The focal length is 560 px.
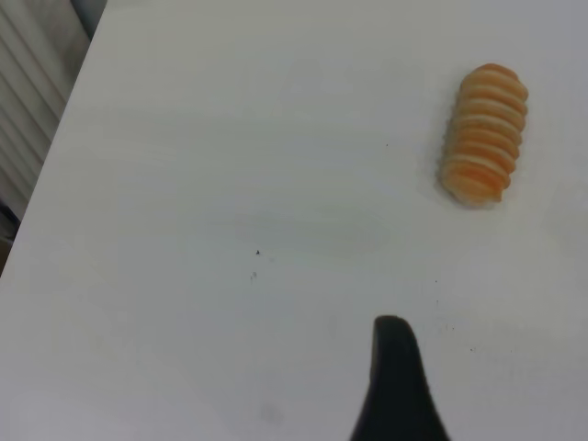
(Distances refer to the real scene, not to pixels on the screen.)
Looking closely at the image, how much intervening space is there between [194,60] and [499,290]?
374 millimetres

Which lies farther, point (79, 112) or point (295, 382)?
point (79, 112)

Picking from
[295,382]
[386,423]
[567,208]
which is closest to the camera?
[386,423]

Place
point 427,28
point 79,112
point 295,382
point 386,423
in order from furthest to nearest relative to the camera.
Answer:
point 427,28 > point 79,112 > point 295,382 > point 386,423

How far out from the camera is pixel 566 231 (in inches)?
19.61

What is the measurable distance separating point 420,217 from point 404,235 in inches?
0.93

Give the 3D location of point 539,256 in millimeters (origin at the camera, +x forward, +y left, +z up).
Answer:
(488, -206, -25)

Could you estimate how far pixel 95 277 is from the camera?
48.5 cm

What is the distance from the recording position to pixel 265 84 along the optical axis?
0.57 meters

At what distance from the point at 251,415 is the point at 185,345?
78 mm

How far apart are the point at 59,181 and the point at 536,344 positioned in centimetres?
44.0

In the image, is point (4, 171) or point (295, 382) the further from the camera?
point (4, 171)

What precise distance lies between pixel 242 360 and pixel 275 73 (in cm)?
29.2

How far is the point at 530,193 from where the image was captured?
51.4 centimetres

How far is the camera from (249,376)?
0.45 metres

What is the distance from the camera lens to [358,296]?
1.557ft

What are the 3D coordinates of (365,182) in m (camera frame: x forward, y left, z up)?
(0.521, -0.060, 0.042)

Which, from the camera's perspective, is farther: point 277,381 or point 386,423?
point 277,381

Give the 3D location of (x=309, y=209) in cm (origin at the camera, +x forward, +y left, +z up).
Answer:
(51.0, -0.8, 1.6)

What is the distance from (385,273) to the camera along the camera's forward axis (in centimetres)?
48.3

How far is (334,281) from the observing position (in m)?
0.48

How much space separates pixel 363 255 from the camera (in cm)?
49.0

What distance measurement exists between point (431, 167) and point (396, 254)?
96mm
